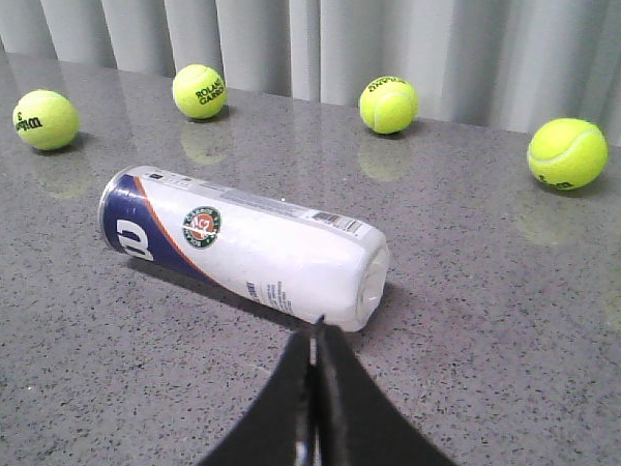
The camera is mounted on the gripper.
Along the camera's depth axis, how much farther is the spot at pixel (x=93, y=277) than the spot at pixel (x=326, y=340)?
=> Taking the spot at pixel (x=326, y=340) as the reference, the spot at pixel (x=93, y=277) is farther away by 0.294 m.
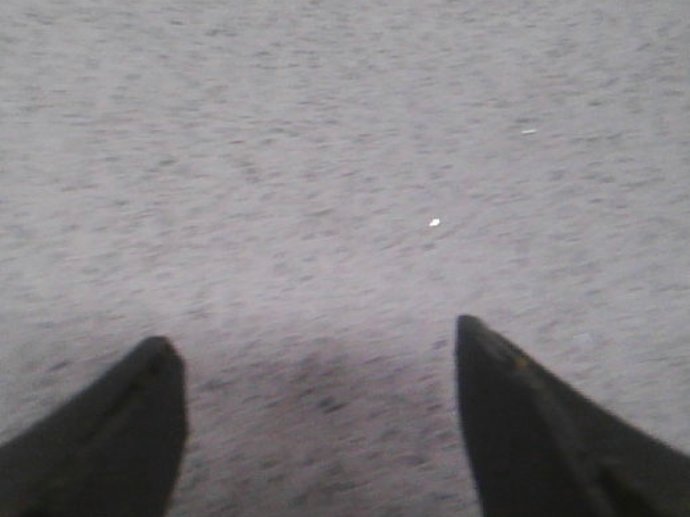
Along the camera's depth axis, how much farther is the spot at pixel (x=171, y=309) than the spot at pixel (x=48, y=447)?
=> Taking the spot at pixel (x=48, y=447) as the reference, the spot at pixel (x=171, y=309) is farther away by 0.122 m.
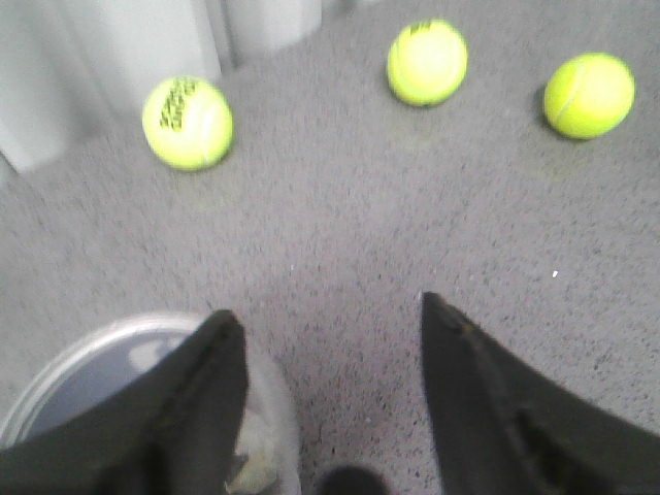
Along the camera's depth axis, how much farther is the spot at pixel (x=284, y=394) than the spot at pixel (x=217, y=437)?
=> Taking the spot at pixel (x=217, y=437) as the reference, the spot at pixel (x=284, y=394) is farther away by 0.240 m.
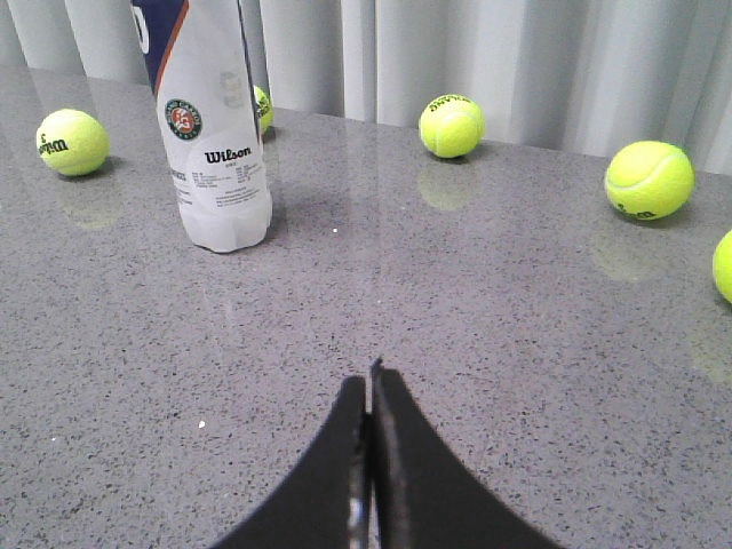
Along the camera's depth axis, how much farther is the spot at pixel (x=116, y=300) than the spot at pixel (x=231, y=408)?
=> Taking the spot at pixel (x=231, y=408) as the reference, the spot at pixel (x=116, y=300) is farther away by 0.091 m.
